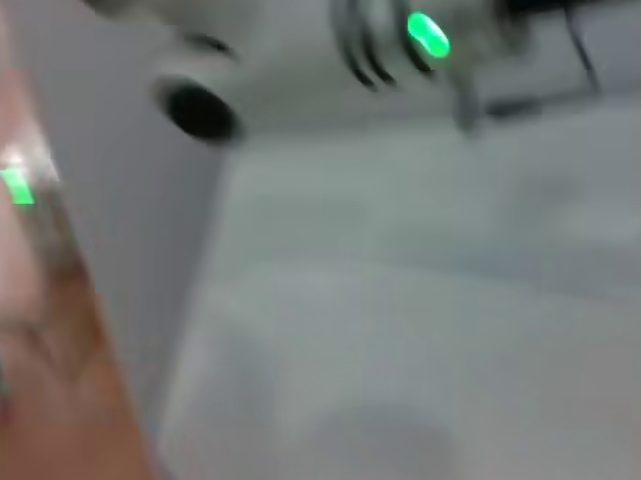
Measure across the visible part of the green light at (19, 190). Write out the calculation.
Actual size ≈ 9.7 cm
Edge pixels: (9, 168), (25, 203)
Size in the image = √((25 − 9)² + (203 − 168)²) = 38 px
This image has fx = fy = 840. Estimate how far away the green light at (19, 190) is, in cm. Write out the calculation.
Depth = focal length × actual size ÷ size in the image = 840 × 9.7 ÷ 38 = 214.4 cm
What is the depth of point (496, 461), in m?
0.366
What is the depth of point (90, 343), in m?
1.764
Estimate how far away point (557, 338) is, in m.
0.436
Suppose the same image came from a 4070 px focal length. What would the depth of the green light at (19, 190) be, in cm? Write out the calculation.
Depth = focal length × actual size ÷ size in the image = 4070 × 9.7 ÷ 38 = 1038.9 cm
